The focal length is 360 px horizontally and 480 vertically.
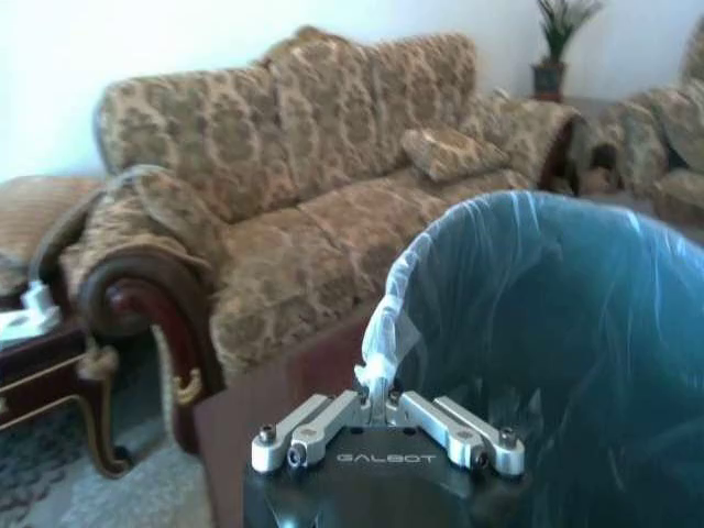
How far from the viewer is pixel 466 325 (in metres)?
0.285

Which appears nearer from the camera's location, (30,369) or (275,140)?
(30,369)

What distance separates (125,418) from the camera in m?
1.466

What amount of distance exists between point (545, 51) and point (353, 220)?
7.913 ft

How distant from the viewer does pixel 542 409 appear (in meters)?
0.299

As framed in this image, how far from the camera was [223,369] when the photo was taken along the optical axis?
1.243 meters

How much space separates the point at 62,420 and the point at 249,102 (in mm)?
1284

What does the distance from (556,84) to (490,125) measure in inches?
44.47

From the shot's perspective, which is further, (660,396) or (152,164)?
(152,164)

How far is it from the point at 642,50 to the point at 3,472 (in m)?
4.242

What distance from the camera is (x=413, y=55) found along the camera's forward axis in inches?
80.39

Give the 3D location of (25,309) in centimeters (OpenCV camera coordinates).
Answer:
(-101.6, 9.4, 109.0)

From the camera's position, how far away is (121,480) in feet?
4.165

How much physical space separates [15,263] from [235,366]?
29.32 inches

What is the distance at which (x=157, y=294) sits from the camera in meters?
1.098

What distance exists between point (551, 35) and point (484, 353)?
3084 millimetres

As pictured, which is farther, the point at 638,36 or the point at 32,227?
the point at 638,36

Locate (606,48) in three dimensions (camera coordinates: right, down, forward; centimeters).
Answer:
(207.9, -137.5, 296.2)

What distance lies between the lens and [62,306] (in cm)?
111.3

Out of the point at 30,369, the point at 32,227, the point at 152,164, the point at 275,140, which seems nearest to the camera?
the point at 30,369

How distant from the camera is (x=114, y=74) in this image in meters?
1.616

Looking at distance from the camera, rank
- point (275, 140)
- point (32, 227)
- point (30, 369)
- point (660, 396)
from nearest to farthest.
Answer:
1. point (660, 396)
2. point (30, 369)
3. point (32, 227)
4. point (275, 140)

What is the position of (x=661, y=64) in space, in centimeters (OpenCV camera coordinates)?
(227.4, -114.5, 266.0)
